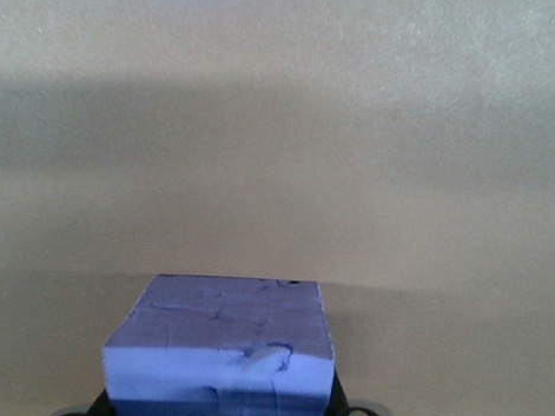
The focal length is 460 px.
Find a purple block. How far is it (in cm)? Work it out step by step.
Pixel: (220, 363)
Edge pixels: (106, 381), (331, 381)
Apparent span = 331 − 106 = 225 px
Actual span ≈ 5.9 cm
Distance = focal length × actual span / apparent span = 460 × 5.9 / 225 = 12.1 cm
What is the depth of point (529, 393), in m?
0.181
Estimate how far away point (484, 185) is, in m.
0.160
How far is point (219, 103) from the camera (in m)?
0.156
